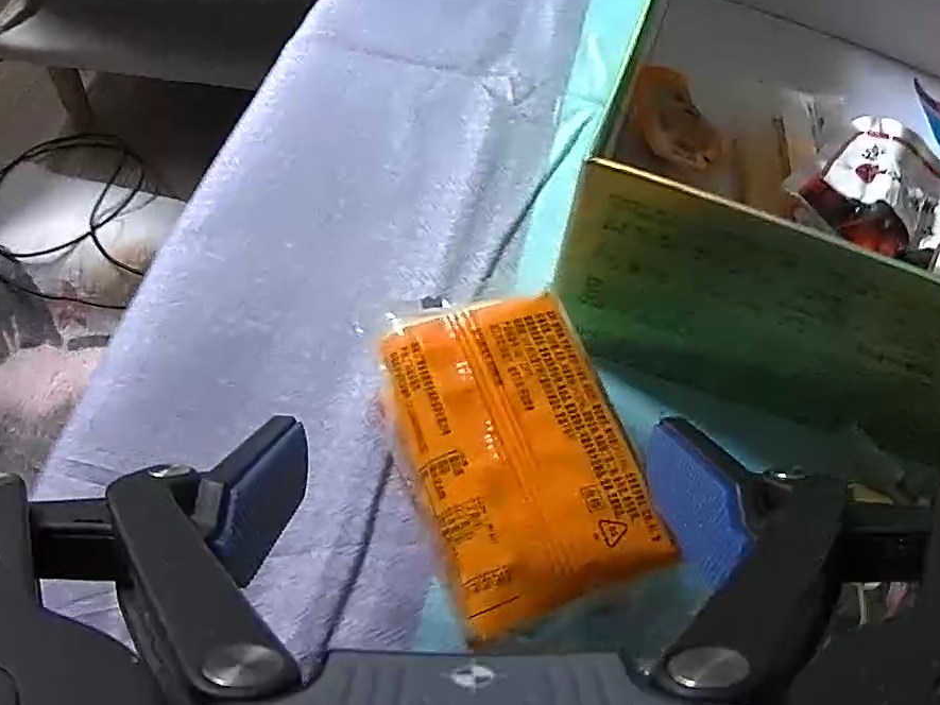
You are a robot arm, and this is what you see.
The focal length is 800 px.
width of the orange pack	5 cm
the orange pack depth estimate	16 cm
